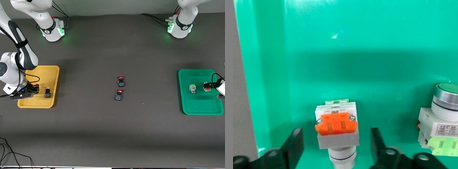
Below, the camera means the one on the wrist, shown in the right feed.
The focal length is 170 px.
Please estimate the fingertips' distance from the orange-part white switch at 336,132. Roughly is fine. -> The fingertips are 0.02 metres from the orange-part white switch at 336,132.
